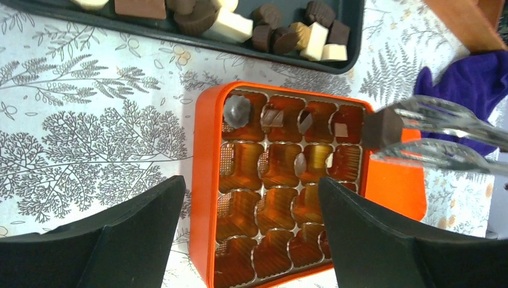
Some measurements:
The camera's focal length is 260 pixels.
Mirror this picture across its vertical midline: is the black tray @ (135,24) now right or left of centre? Right
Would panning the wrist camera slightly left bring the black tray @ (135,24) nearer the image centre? Yes
